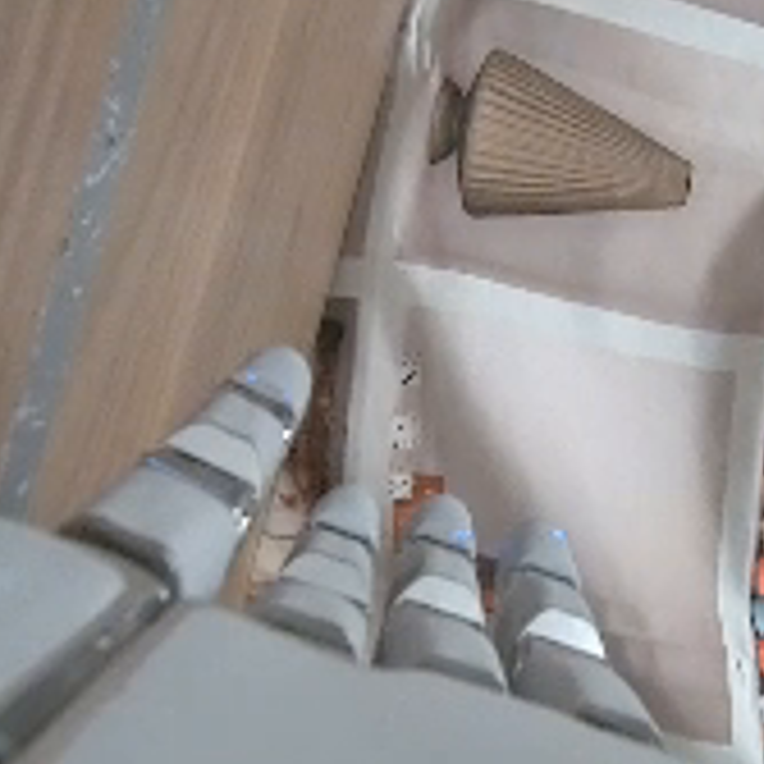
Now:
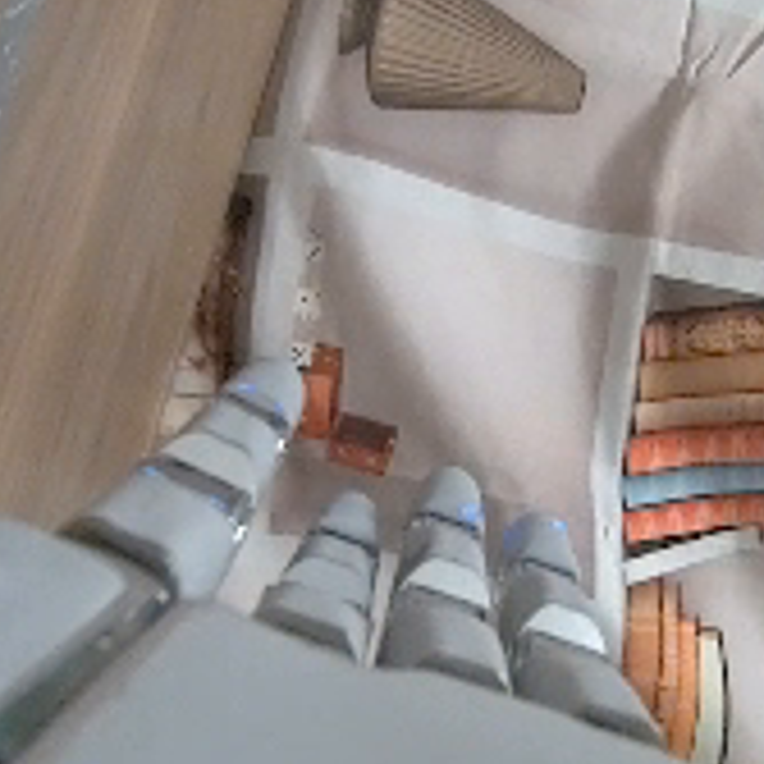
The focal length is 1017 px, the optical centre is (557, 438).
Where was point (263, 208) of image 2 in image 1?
[354, 332]
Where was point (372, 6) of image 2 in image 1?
[463, 111]
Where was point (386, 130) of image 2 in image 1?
[481, 240]
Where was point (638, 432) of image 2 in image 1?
out of view
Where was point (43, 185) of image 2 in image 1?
[128, 358]
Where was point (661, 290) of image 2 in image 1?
out of view
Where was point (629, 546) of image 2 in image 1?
out of view
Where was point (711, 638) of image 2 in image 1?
out of view
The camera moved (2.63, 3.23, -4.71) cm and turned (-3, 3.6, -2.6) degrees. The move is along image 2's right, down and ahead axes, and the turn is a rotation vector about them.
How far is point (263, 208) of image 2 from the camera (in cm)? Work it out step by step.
Same point in image 1: (354, 332)
Lens distortion: small, but non-square pixels can throw off triangulation
Estimated depth ≈ 53.0 cm
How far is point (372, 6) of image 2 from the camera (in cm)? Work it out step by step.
Same point in image 1: (463, 111)
Lens distortion: small, but non-square pixels can throw off triangulation
Estimated depth ≈ 53.3 cm
